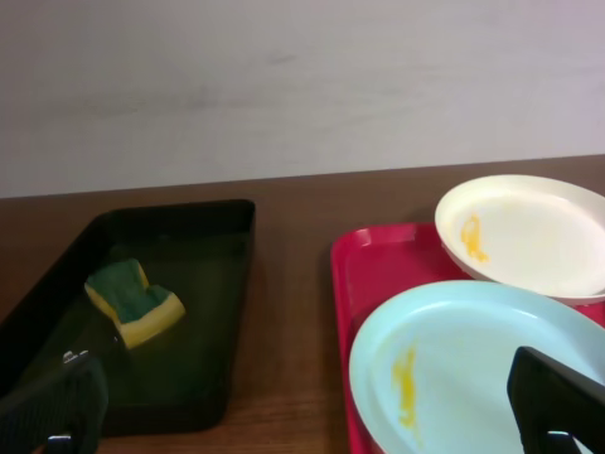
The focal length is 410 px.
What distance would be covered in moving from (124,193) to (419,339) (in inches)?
19.47

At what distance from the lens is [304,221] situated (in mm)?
502

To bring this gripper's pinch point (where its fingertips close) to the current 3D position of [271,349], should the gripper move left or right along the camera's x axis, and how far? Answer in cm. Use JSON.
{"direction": "left", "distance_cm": 2.6}

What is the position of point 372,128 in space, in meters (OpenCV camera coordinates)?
(0.101, -0.143, 0.591)

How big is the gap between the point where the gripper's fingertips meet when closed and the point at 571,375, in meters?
0.054

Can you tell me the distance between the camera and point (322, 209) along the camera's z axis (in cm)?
52.4

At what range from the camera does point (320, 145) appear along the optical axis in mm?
606

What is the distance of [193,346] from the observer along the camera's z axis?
0.336 m

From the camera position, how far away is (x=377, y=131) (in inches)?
23.32

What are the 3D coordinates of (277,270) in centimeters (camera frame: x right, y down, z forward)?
(-2.5, 4.4, 42.0)

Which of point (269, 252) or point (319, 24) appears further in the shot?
point (319, 24)

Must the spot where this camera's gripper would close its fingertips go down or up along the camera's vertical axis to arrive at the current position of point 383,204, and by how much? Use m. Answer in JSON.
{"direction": "up", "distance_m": 0.062}

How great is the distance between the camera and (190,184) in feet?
2.075

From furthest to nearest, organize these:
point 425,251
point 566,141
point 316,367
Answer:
point 566,141 → point 425,251 → point 316,367

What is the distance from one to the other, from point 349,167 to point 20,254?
0.448 m

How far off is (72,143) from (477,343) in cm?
60.5

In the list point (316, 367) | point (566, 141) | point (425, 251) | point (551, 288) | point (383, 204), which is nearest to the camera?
point (316, 367)

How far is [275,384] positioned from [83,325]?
0.191 m

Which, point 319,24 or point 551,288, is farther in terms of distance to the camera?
point 319,24

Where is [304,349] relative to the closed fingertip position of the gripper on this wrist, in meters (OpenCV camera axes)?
(0.000, 0.063, 0.229)

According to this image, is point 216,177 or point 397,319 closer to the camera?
point 397,319

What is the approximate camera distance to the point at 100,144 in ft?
2.014

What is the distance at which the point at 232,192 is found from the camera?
0.595 m

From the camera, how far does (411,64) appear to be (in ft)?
1.791

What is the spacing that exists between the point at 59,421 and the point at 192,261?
1.222 ft

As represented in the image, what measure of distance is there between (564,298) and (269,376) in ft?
0.803

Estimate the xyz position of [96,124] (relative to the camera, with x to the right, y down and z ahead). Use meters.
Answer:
(-0.299, -0.149, 0.599)
